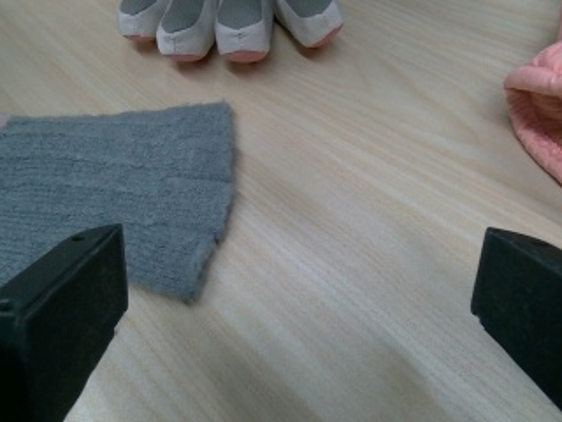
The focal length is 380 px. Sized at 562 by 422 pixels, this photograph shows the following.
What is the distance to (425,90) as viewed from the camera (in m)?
0.19

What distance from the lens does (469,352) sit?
124 millimetres

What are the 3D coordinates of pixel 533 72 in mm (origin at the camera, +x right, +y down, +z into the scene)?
(96, -53, 150)

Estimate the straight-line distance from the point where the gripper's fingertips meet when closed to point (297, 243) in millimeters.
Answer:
33

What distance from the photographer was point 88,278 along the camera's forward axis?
0.231 ft

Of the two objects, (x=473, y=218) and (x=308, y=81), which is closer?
(x=473, y=218)

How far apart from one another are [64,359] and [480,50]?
23.3 centimetres

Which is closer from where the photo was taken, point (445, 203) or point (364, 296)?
point (364, 296)

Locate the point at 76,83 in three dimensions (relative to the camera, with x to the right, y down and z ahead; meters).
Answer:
(-0.109, -0.068, 0.197)

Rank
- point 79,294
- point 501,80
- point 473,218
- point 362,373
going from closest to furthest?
point 79,294 → point 362,373 → point 473,218 → point 501,80

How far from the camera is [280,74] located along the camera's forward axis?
199mm

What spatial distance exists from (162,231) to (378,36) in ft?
0.54

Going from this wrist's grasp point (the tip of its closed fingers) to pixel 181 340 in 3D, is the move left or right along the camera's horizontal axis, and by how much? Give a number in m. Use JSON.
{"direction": "left", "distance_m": 0.036}

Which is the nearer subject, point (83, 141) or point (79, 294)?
point (79, 294)

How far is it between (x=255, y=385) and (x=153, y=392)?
0.104 feet

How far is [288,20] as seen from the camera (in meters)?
0.19

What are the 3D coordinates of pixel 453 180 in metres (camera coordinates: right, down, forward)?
(0.071, -0.013, 0.161)

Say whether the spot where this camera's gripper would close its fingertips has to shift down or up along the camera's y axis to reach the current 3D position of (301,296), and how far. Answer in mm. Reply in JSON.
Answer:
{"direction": "down", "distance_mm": 23}

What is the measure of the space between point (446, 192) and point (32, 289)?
0.15 m

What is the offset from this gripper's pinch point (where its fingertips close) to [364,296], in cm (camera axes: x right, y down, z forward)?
(2.6, 2.3, 2.1)

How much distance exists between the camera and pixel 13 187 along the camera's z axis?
15.3 centimetres

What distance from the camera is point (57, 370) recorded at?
6.1 cm

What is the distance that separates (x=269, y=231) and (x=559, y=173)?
4.68 inches

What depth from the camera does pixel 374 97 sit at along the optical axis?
18.9 cm

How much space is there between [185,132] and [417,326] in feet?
0.40

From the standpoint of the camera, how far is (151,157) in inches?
6.30

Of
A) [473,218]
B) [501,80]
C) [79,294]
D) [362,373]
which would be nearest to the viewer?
[79,294]
